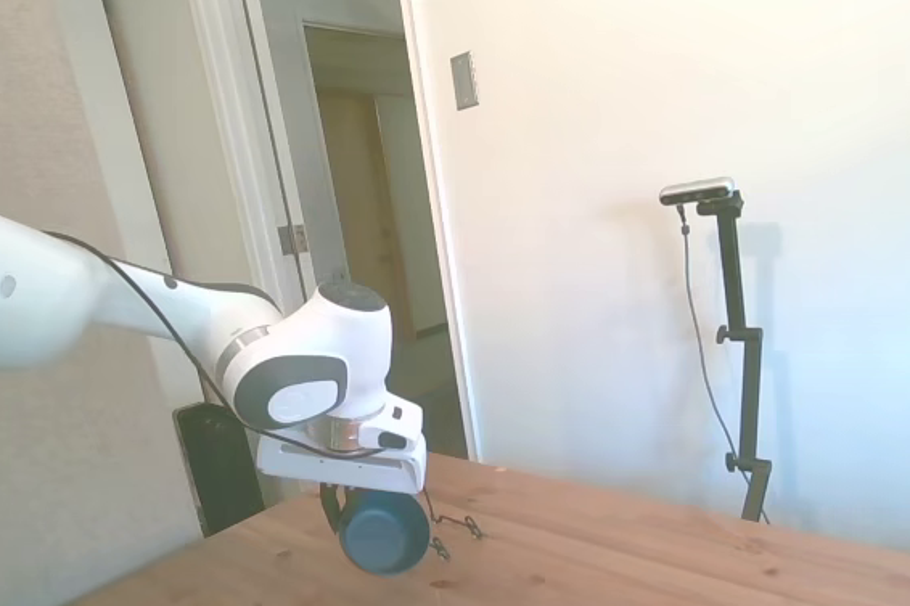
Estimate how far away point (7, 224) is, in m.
0.428
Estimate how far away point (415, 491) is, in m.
0.762
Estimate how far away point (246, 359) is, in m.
0.581
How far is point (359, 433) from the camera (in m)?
0.689
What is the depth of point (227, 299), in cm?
64.3
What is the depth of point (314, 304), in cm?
61.6
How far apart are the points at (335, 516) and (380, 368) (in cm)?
24.2
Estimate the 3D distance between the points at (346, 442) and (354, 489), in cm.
10.3
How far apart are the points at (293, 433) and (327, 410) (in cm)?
11.5
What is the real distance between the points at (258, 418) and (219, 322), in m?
0.111
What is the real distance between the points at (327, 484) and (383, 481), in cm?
7.2
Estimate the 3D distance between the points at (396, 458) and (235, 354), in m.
0.228
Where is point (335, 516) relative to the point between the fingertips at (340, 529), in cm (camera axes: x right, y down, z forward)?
0.1, -2.3, -2.8
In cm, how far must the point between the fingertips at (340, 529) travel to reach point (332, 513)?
4.1
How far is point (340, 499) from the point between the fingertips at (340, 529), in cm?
6.3
